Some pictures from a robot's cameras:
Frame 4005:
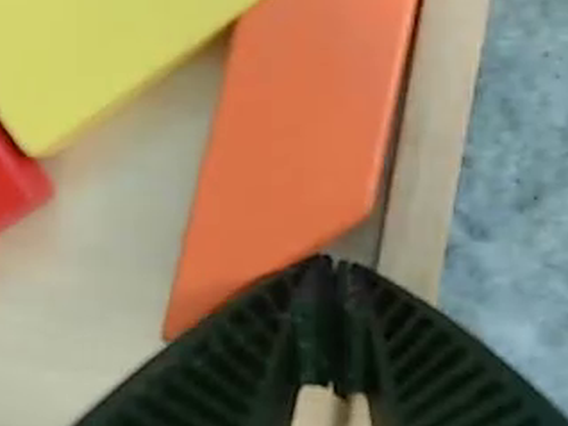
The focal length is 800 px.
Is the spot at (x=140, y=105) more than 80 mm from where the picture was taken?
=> Yes
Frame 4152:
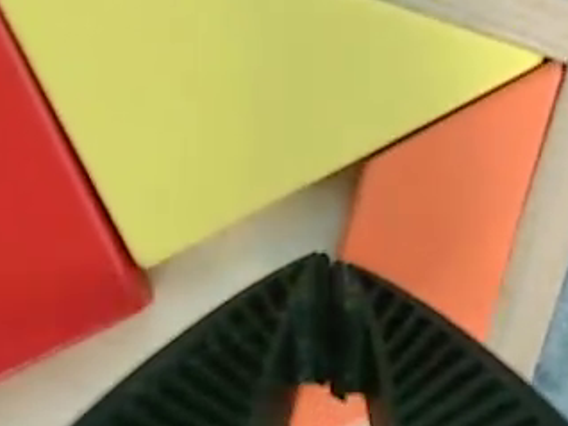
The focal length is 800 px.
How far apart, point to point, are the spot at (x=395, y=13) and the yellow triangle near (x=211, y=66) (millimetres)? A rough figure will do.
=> 27 mm
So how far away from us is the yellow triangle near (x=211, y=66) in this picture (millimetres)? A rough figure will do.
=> 113 mm
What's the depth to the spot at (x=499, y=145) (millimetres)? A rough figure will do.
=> 110 mm
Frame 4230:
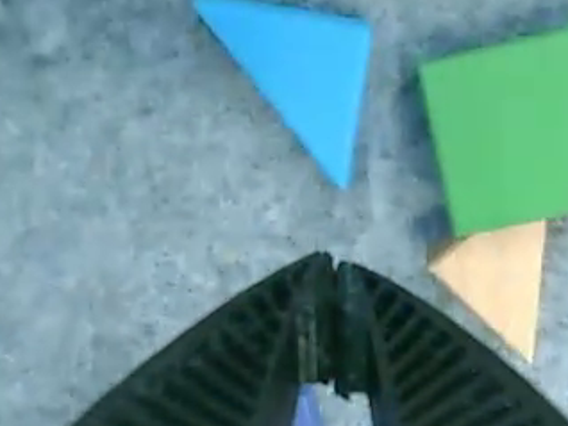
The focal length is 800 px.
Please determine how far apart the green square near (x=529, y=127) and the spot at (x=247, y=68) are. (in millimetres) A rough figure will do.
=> 56 mm
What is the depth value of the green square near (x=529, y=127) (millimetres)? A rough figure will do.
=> 148 mm
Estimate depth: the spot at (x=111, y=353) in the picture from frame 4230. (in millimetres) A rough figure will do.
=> 198 mm
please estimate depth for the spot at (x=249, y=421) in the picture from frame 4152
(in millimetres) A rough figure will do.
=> 94 mm
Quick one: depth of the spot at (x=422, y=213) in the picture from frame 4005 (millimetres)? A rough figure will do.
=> 120 mm
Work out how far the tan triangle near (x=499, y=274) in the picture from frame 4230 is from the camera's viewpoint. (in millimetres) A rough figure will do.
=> 167 mm
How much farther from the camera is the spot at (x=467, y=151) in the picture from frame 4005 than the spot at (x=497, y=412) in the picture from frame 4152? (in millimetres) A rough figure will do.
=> 33 mm
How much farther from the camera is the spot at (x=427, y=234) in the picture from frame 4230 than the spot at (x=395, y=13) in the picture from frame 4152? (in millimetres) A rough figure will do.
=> 67 mm
